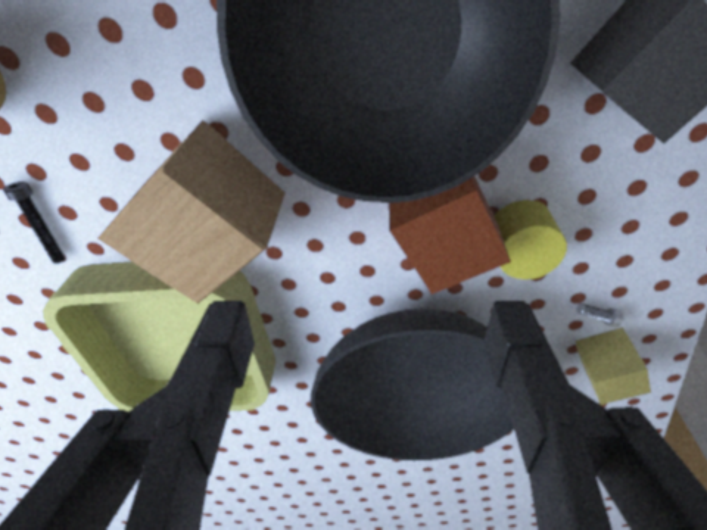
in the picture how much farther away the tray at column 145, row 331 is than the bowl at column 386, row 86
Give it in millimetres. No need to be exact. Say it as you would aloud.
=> One hundred twenty millimetres.
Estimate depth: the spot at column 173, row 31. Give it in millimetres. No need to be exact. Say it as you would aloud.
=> Two hundred seven millimetres.
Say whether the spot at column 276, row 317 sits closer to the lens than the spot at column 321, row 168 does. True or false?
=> False.
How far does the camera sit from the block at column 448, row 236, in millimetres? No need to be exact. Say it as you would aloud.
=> Two hundred fifteen millimetres.
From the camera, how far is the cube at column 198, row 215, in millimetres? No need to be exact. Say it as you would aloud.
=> Two hundred two millimetres.
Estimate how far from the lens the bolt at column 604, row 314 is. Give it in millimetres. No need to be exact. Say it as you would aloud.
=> Two hundred ninety-four millimetres.
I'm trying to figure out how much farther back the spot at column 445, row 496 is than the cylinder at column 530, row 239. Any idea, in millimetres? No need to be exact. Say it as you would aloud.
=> Two hundred fifty-eight millimetres.
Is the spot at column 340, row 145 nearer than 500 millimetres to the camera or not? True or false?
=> True.
